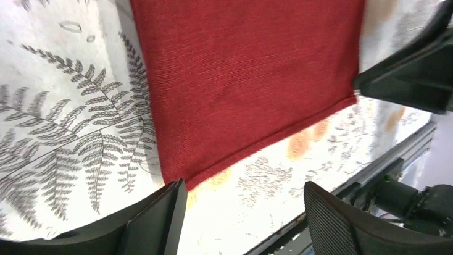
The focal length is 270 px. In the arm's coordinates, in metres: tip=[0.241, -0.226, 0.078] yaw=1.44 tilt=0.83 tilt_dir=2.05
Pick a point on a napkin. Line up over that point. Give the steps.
Napkin: at (249, 79)
Spot straight below the gripper: (187, 149)
Gap right in the image ≈ 0.059 m
Gap up in the image ≈ 0.042 m
Image right, in the arm's axes = (cos(yaw), sin(yaw)) = (cos(1.44), sin(1.44)) = (0.130, 0.991)
Image up, in the arm's axes = (-sin(yaw), cos(yaw)) = (-0.991, 0.130)
Move = gap right · image right + gap up · image up = 0.059 · (0.130, 0.991) + 0.042 · (-0.991, 0.130) = (-0.034, 0.064) m
New position = tip + move = (0.241, -0.226) + (-0.034, 0.064) = (0.207, -0.162) m
Distance to move = √((-0.034)² + 0.064²) = 0.072 m
Lined up already (within 0.02 m)? 0.072 ≥ 0.02, so no
